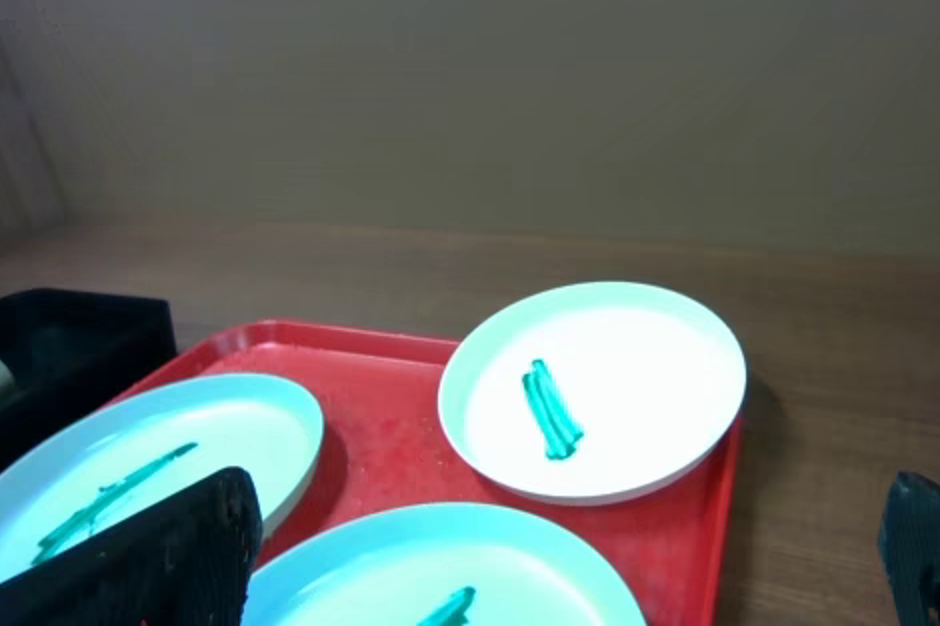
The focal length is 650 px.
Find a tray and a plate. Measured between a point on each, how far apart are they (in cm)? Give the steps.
Tray: pixel (391, 467), depth ≈ 37.6 cm
Plate: pixel (637, 349), depth ≈ 43.0 cm
Difference across the image ≈ 16.0 cm
Depth difference = 43.0 - 37.6 = 5.4 cm
Straight-line distance = √(difference across the image² + depth difference²) = √(16.0² + 5.4²) = 16.9 cm
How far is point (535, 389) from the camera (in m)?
0.41
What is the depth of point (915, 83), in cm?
51.3
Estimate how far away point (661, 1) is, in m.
0.55
